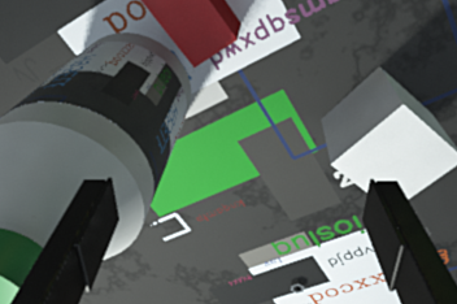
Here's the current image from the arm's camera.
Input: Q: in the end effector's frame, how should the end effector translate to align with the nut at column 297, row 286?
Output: right 1.6 in / down 7.3 in
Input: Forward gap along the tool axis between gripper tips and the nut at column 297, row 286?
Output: 4.7 in
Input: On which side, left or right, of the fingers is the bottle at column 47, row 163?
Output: left
